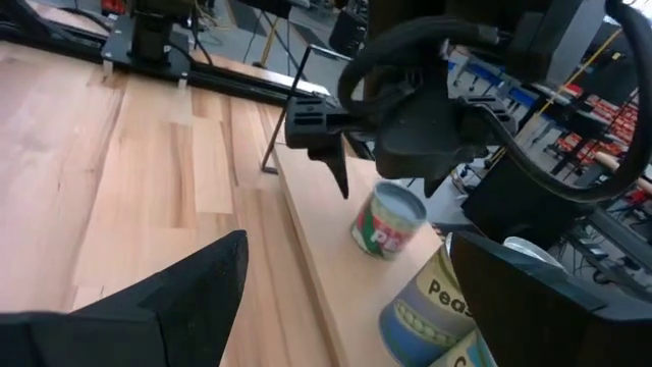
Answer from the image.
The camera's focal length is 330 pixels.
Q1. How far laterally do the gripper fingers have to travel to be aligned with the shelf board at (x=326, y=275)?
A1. Left 0.8 cm.

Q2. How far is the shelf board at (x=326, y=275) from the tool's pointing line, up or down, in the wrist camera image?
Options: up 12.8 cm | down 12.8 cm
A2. down 12.8 cm

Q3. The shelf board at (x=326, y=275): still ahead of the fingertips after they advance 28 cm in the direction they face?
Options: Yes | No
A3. No

